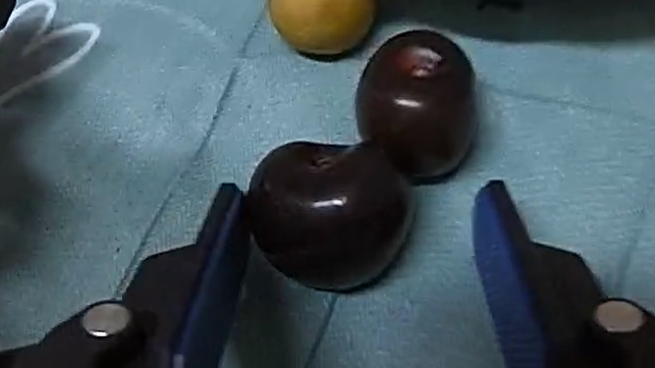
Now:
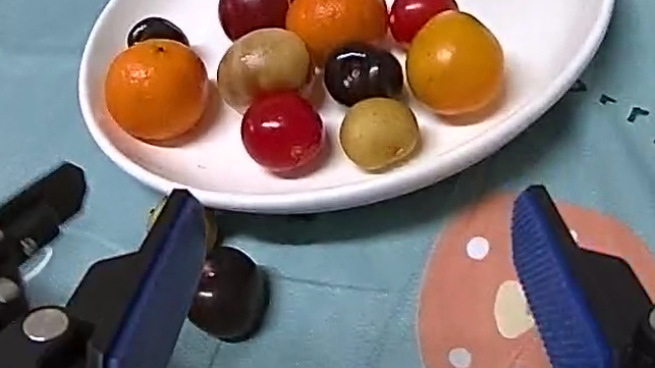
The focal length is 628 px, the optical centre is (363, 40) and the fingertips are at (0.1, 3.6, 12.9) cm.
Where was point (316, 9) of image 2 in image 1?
out of view
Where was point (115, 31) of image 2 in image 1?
out of view
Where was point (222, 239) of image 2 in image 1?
[380, 26]
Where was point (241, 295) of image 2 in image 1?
[457, 107]
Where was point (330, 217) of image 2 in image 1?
[544, 7]
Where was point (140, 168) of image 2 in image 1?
out of view
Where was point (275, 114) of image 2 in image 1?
out of view
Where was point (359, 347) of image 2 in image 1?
[614, 192]
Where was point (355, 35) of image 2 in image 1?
out of view
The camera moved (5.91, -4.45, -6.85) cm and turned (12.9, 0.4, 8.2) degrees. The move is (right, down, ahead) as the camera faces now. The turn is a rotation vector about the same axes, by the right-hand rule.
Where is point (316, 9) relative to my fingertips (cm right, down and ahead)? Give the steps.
In image 1: out of view, so can't triangulate
Depth by eye ~ 26.4 cm
Right of the camera = (x - centre x) * depth / focal length = (316 - 363) * 26.4 / 628 = -2.0 cm
Down from the camera = (y - centre y) * depth / focal length = (9 - 40) * 26.4 / 628 = -1.3 cm
From the fingertips = (right, down, depth) - fingertips = (-2.0, -1.3, 26.4) - (0.1, 3.6, 12.9) = (-2.1, -4.9, 13.5) cm
Between the fingers? no
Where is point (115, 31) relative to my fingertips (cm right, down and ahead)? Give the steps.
In image 1: out of view, so can't triangulate
Depth by eye ~ 31.4 cm
Right of the camera ~ -13.1 cm
Down from the camera ~ -0.5 cm
From the fingertips = (right, down, depth) - fingertips = (-13.1, -0.5, 31.4) - (0.1, 3.6, 12.9) = (-13.2, -4.1, 18.5) cm
Between the fingers? no
